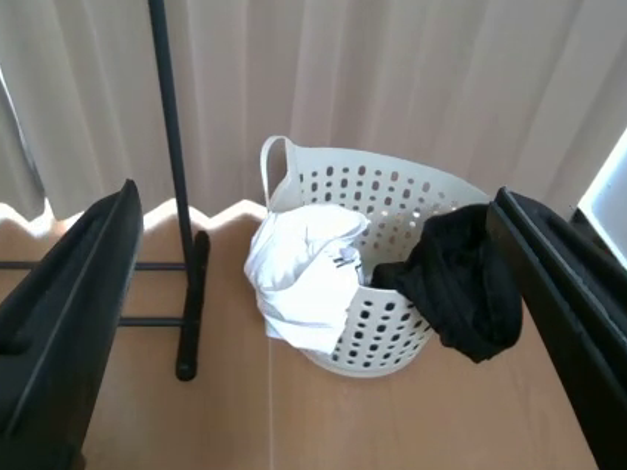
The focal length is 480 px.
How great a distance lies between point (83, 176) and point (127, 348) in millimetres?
466

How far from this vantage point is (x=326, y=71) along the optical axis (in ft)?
3.44

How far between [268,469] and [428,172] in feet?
2.13

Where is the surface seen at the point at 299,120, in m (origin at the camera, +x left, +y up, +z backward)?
(0.031, 0.264, -1.114)

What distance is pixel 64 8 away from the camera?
90.6 cm

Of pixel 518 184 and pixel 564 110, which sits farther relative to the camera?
pixel 518 184

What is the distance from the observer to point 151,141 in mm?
1148

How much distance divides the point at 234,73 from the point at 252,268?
1.633 ft

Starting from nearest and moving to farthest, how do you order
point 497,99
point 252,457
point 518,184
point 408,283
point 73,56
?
point 408,283, point 252,457, point 73,56, point 497,99, point 518,184

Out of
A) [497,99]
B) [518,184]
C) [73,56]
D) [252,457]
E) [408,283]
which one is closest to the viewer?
[408,283]

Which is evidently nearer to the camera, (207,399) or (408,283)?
(408,283)

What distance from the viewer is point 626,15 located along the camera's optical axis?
3.248 feet

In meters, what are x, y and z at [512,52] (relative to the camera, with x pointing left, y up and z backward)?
(-0.420, 0.386, -1.037)

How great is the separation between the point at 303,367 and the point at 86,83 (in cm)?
76.6

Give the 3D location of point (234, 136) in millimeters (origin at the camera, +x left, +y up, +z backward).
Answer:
(189, 237, -1154)

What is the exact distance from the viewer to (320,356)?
38.05 inches

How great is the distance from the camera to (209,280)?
3.801 ft

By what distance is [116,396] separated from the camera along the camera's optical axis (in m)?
0.93

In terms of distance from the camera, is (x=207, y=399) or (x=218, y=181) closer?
(x=207, y=399)

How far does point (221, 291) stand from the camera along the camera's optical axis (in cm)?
113.9

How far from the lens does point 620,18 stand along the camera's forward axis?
99.4 cm

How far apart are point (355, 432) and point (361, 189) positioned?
49.9 centimetres

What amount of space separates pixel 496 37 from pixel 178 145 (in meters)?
0.69
